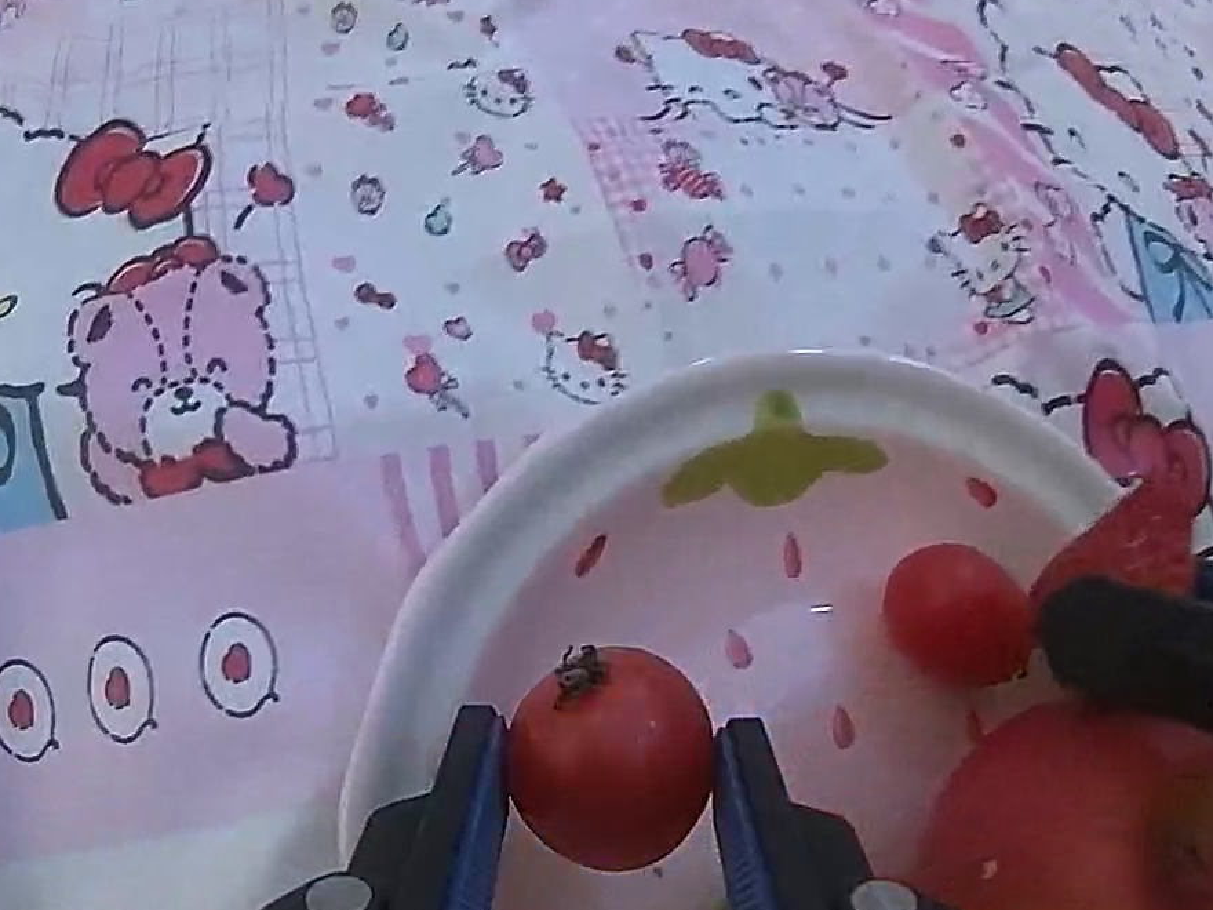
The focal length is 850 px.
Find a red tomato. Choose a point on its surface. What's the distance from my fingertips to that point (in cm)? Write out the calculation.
Where the fingertips would meet: pixel (603, 746), depth ≈ 13.1 cm
Red tomato: pixel (612, 738), depth ≈ 11.1 cm
Ahead = object depth − fingertip depth = 11.1 − 13.1 = -2.0 cm
Right of the fingertips ≈ 0.1 cm
Down from the fingertips ≈ -0.6 cm
Total distance = √(ahead² + right² + down²) = √((-2.0)² + 0.1² + (-0.6)²) = 2.1 cm
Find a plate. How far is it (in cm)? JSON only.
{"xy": [727, 520], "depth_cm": 17.5}
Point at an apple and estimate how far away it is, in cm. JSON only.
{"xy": [1086, 825], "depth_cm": 11.2}
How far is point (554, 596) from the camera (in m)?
0.157
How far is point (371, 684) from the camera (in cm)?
14.3
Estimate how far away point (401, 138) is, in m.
0.188
